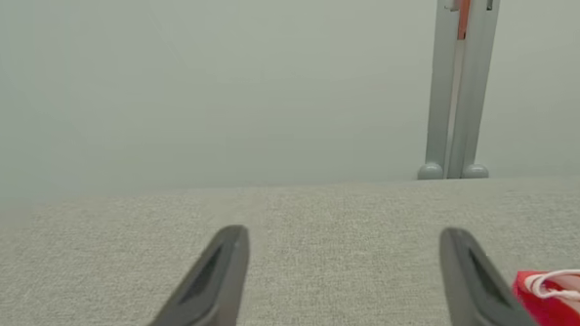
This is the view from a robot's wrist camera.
Depth check: is the spot at pixel <227, 8> in front of the spot at pixel <139, 258> from the camera's point of view?
[A] Yes [B] No
B
What distance is the spot at pixel <211, 130> from the camera at?
[A] 21.8 centimetres [B] 11.9 centimetres [C] 73.5 centimetres [D] 40.1 centimetres
C
How far off is the spot at pixel <403, 168> from whoever took this picture?
[A] 74.7 centimetres [B] 217.4 centimetres [C] 152.2 centimetres [D] 106.6 centimetres
A
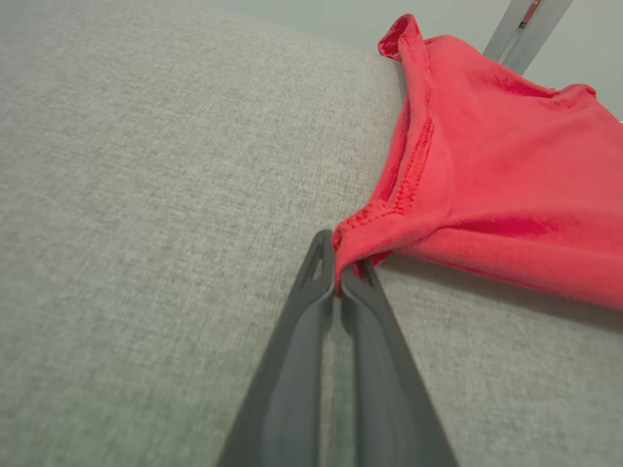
Depth check: is the spot at pixel <514, 43> in front of the spot at pixel <89, 170> from the camera's point of view?
[A] No [B] Yes
A
What distance is the spot at pixel <438, 80> from the camera at?
[A] 40.2 centimetres [B] 19.5 centimetres [C] 9.5 centimetres [D] 82.7 centimetres
B
How far off is the spot at pixel <70, 248> from whoever took this picture?
[A] 9.9 centimetres [B] 5.3 centimetres
A
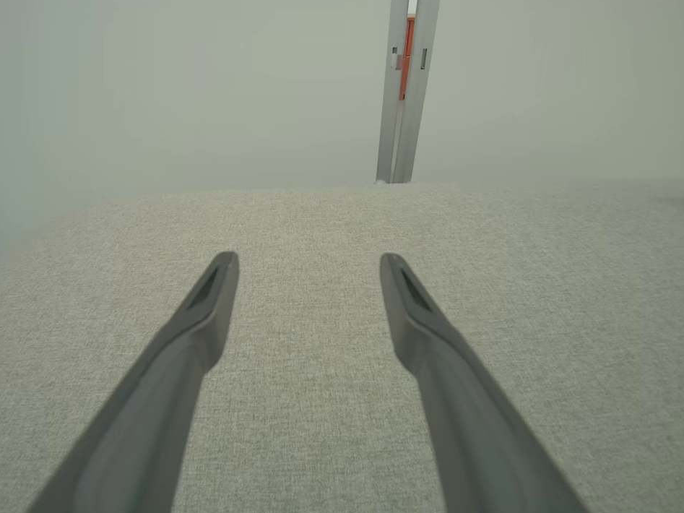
Depth check: is the spot at pixel <94, 211> in front of the spot at pixel <118, 49> from the camera's point of view?
[A] No [B] Yes
B
What distance is the spot at pixel <19, 227> from the camera at?
[A] 44.9 centimetres [B] 73.3 centimetres
B
How far off is the spot at pixel <168, 177> from whoever took this picture?
[A] 39.4 centimetres [B] 21.5 centimetres [C] 72.3 centimetres [D] 132.7 centimetres
C
